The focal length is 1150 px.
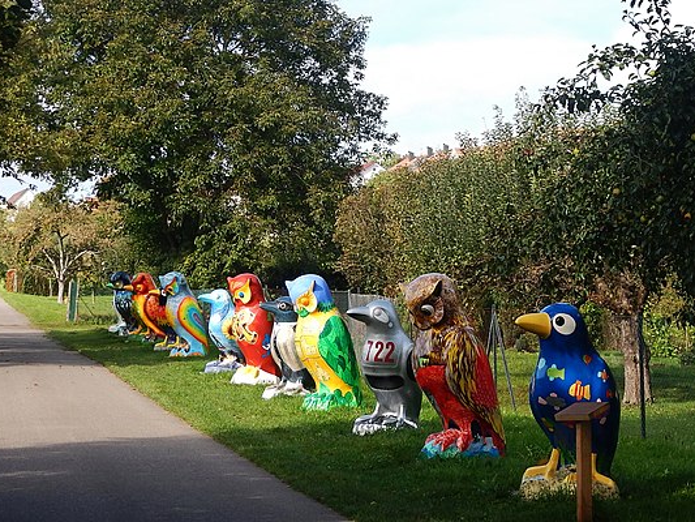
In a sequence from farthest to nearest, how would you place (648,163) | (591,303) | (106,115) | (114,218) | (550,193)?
(114,218) → (106,115) → (591,303) → (550,193) → (648,163)

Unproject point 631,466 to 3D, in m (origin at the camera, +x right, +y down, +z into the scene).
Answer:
(2.75, 1.99, 11.08)

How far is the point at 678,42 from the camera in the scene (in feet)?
27.6

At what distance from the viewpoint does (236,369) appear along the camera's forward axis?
73.0 ft

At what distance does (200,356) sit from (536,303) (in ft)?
34.4

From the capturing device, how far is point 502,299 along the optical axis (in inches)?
764

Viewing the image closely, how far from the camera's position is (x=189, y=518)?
30.9 ft

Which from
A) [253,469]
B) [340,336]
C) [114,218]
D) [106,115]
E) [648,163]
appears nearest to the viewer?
[648,163]

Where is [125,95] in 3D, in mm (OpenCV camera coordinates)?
(-5983, -4455, 31288)

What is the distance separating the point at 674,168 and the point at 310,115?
24.0 metres

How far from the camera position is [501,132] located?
20837mm

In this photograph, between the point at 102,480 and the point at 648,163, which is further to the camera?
the point at 102,480

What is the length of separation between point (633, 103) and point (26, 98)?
66.6ft

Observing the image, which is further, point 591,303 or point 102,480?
point 591,303

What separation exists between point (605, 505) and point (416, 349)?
11.7 ft

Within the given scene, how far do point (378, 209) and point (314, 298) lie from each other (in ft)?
42.7

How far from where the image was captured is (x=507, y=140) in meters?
20.7

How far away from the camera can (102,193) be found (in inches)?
1390

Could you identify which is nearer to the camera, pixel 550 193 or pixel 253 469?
pixel 550 193

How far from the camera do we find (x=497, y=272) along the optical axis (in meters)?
15.3

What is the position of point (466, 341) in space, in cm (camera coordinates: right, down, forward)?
(124, 83, 1196)

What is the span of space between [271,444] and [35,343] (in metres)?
22.0

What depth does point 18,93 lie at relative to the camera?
25.4 meters
